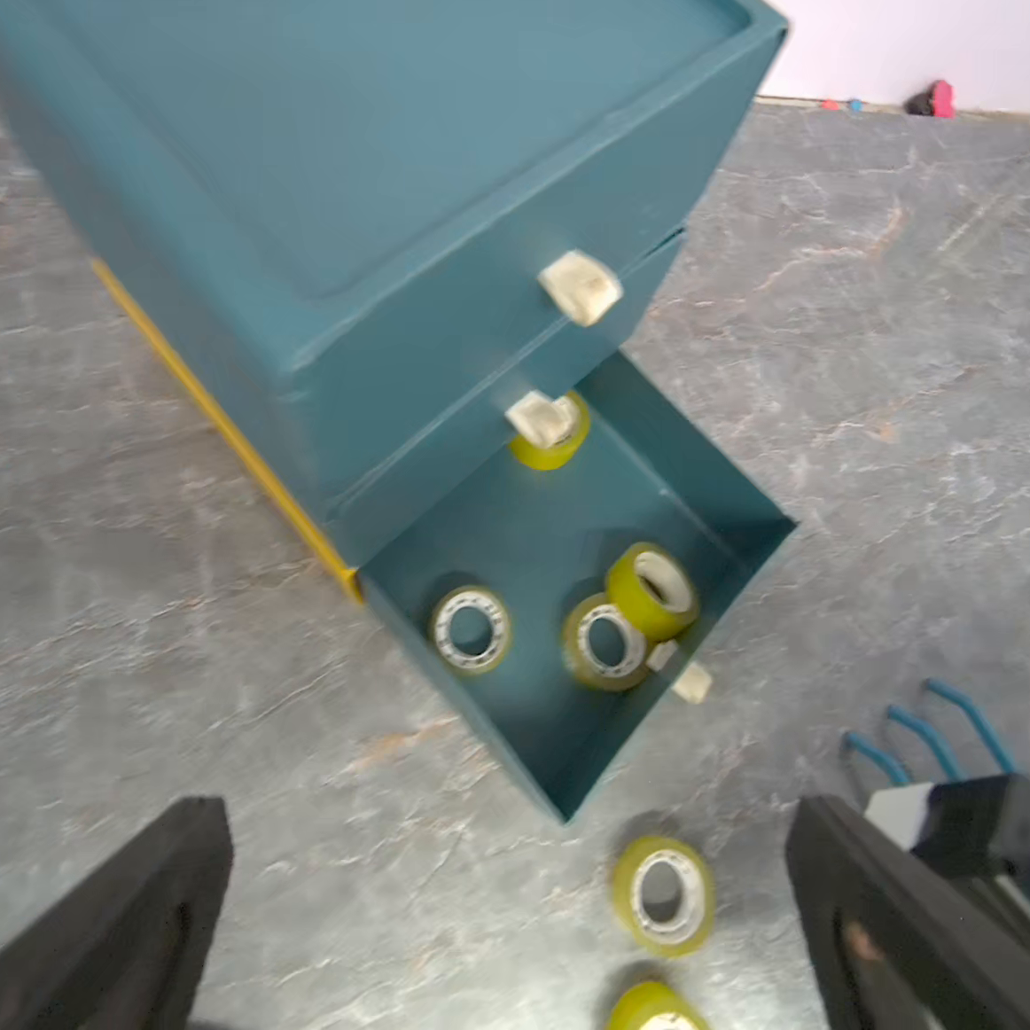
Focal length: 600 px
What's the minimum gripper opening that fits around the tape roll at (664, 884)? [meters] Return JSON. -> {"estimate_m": 0.048}
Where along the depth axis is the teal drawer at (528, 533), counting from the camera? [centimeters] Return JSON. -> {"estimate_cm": 34.8}
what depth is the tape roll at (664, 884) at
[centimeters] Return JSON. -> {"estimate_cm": 29.4}
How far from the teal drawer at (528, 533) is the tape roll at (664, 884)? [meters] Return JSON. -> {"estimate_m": 0.179}
